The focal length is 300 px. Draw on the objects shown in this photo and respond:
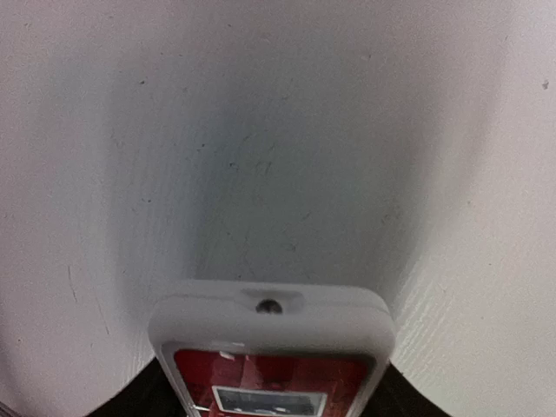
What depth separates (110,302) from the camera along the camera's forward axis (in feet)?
0.35

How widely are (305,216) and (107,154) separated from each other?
0.07m

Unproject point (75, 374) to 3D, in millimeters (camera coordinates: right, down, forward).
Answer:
(-109, 96, 121)

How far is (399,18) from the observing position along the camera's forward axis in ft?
0.26

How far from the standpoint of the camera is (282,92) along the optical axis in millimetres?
86

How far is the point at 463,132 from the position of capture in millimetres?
85

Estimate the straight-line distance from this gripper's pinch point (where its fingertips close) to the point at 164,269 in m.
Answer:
0.05

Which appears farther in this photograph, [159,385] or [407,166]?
[407,166]

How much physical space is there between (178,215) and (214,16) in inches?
2.64

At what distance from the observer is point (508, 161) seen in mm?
86

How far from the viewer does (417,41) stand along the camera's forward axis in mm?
79

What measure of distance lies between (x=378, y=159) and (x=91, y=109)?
0.327 ft

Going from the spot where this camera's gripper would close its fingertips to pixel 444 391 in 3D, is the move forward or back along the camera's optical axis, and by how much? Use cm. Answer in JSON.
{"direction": "forward", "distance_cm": 1.8}

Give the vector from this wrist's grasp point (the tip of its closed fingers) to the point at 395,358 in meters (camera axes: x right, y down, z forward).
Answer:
(0.053, 0.013, 0.013)

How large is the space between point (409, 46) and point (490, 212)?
0.07m

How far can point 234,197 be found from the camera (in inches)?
3.69

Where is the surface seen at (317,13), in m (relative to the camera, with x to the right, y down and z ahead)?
(0.015, -0.060, 0.079)

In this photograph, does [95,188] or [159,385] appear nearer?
[159,385]

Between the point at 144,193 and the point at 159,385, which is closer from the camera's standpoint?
the point at 159,385

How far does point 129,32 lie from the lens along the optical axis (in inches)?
3.24

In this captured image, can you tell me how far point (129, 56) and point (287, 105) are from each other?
57 millimetres

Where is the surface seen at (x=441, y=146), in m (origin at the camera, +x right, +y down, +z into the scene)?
(0.057, -0.019, 0.086)

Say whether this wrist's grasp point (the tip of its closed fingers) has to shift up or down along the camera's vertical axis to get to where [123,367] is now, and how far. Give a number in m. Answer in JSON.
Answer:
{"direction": "down", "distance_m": 0.026}

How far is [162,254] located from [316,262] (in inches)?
2.13

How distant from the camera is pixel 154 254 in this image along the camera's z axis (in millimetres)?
100
